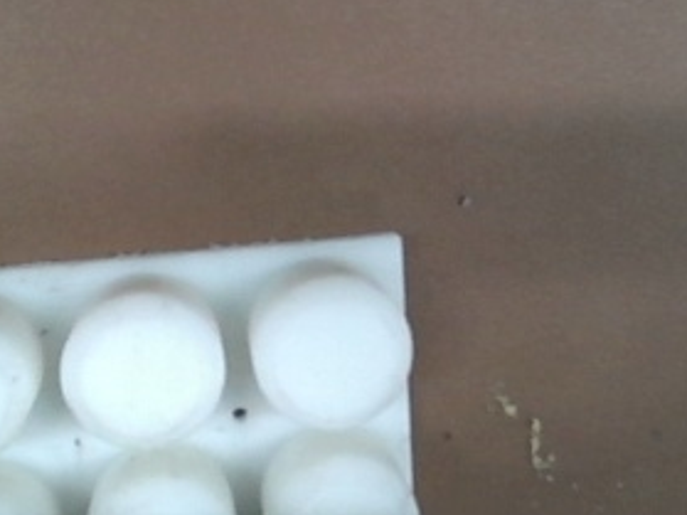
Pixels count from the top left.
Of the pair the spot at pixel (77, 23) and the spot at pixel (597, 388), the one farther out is the spot at pixel (597, 388).
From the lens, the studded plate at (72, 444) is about 0.174 metres away.
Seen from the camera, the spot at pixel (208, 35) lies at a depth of 0.166 metres.
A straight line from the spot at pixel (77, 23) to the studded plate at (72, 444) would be 0.076 metres long.
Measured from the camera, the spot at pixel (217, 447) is 0.180 metres away.
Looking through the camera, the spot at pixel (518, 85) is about 0.177 metres away.
